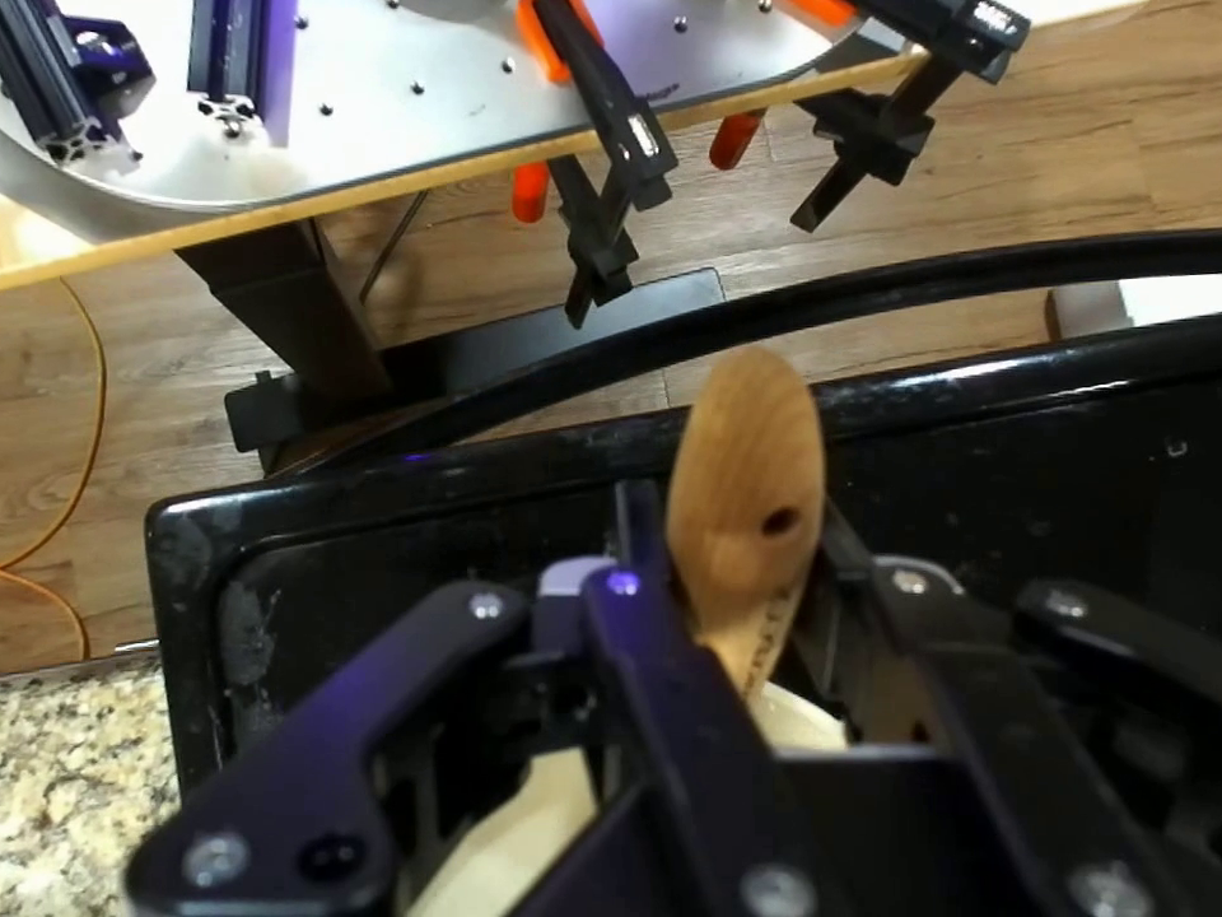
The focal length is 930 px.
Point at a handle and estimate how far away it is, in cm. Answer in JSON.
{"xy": [749, 469], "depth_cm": 14.1}
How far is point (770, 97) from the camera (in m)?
0.430
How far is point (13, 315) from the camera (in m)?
1.247
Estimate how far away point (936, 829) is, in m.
0.086
